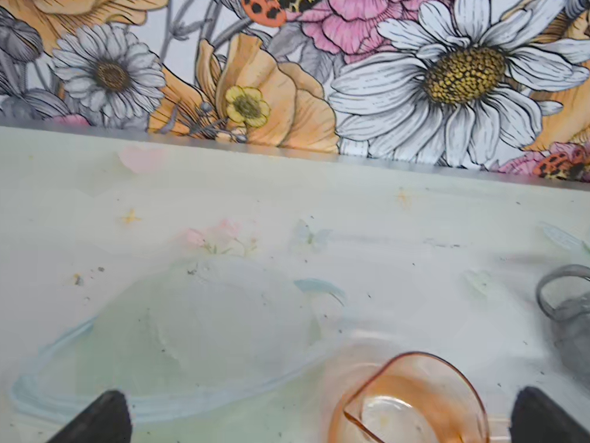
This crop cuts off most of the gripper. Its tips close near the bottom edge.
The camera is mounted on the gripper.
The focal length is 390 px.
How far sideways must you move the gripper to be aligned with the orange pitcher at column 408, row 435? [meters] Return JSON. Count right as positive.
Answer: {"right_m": 0.071}
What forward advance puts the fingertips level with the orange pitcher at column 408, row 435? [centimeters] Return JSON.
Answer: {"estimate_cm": 13.9}
